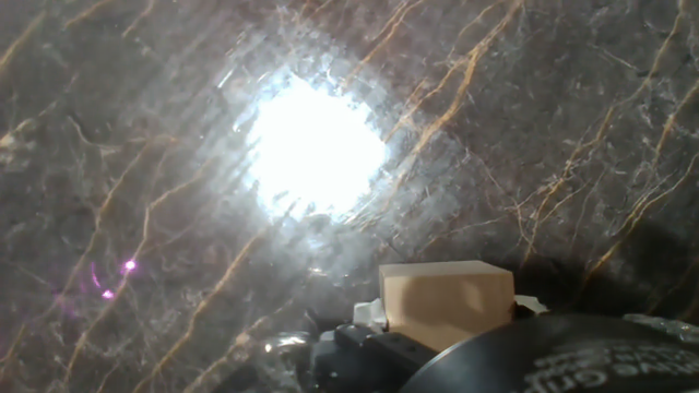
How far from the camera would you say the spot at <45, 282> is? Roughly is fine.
24 cm
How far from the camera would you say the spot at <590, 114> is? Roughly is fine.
24 cm
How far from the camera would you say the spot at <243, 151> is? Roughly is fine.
24 cm
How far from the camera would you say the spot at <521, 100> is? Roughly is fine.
24 cm
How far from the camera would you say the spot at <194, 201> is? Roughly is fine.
24 cm
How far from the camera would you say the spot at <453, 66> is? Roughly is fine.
24 cm
